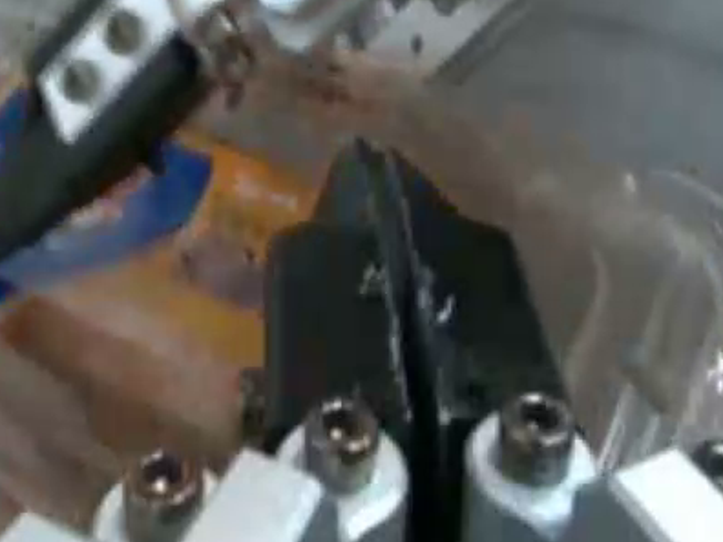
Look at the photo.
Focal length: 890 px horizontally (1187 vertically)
Using depth, how far is the spot at column 532, row 52 from the spot at column 628, row 320? I need it in cm. A rough figure will do.
Answer:
8 cm
Using depth, how far is the spot at column 570, row 4 from the spot at column 123, row 126? I need it in cm. A rough figure will do.
Answer:
15 cm
Using depth, how far is the spot at column 451, row 174 from the spot at column 632, row 183? I need it in cm. A rough figure will do.
Answer:
4 cm
What's the distance from my viewpoint to the spot at column 532, row 52? I need it in cm. A rough figure will do.
Answer:
25 cm
